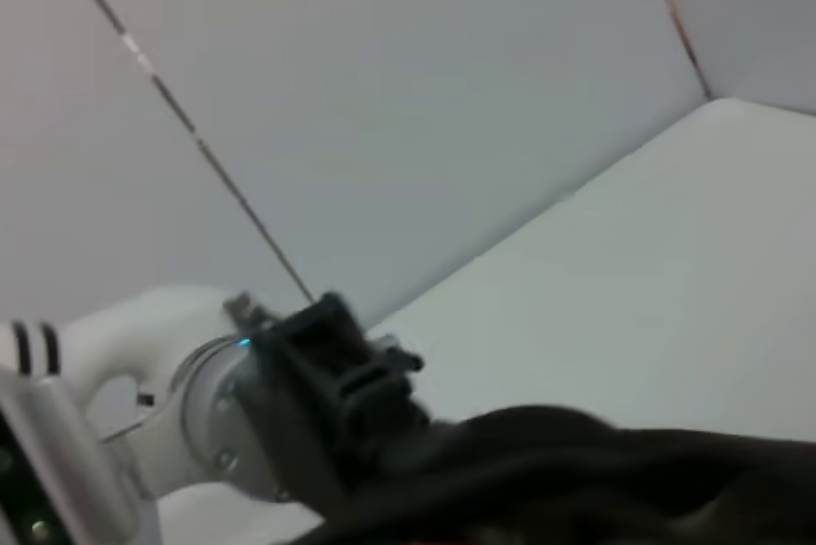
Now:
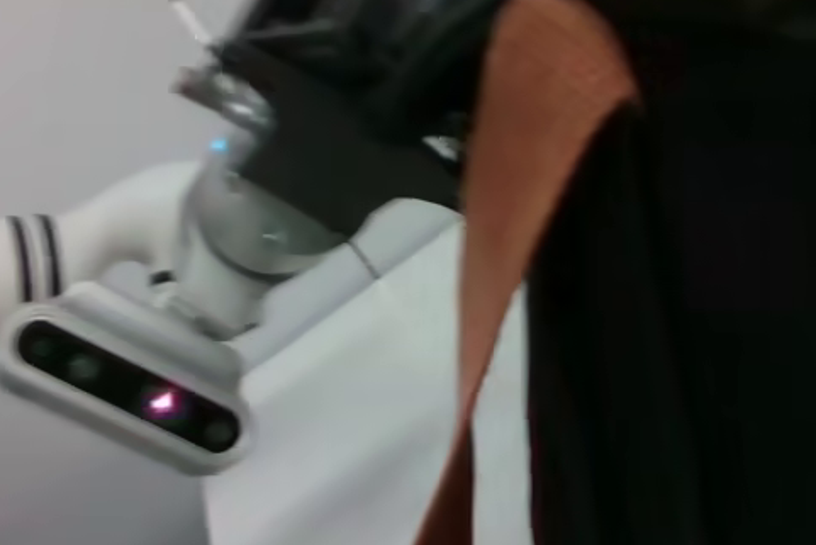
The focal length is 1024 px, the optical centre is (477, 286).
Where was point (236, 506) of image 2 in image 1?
out of view
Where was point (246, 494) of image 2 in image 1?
out of view
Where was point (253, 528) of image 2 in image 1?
out of view
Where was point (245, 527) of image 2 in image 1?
out of view
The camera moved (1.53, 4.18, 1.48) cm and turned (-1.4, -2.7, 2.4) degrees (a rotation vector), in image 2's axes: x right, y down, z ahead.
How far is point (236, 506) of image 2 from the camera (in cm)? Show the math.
In image 1: out of view, so can't triangulate
Depth by eye ≈ 69.3 cm
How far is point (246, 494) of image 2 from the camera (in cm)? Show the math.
In image 1: out of view, so can't triangulate
Depth by eye ≈ 69.8 cm
